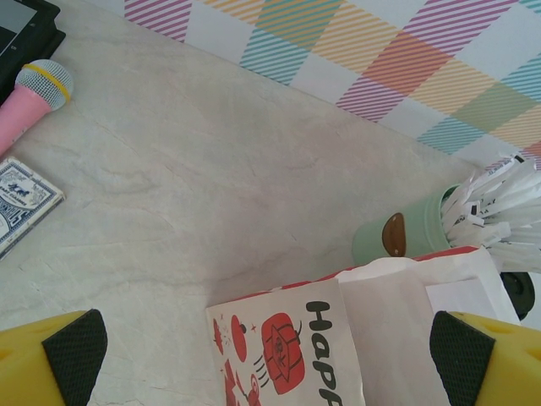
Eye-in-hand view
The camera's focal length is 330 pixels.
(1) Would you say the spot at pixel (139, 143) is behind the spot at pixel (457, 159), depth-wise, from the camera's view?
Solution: No.
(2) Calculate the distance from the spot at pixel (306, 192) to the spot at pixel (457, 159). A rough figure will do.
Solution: 0.36 meters.
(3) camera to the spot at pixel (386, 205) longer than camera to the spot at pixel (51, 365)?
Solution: Yes.
